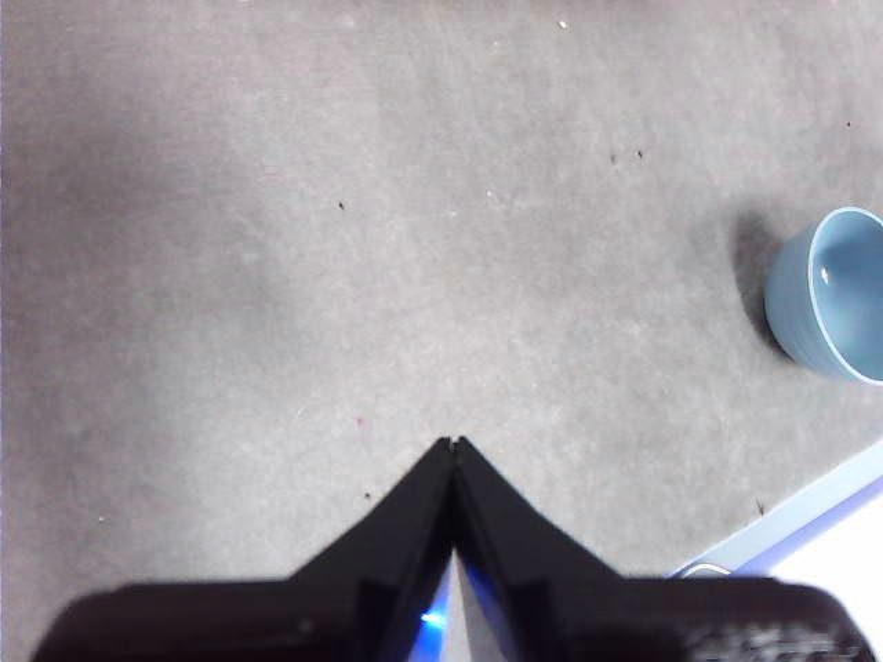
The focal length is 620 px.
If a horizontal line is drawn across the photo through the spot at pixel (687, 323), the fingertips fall below it.
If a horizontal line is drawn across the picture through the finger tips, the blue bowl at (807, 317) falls above it.
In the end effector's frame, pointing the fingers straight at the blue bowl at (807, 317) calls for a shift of 22.1 centimetres to the right and 5.8 centimetres down.
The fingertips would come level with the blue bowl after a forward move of 26.6 centimetres.
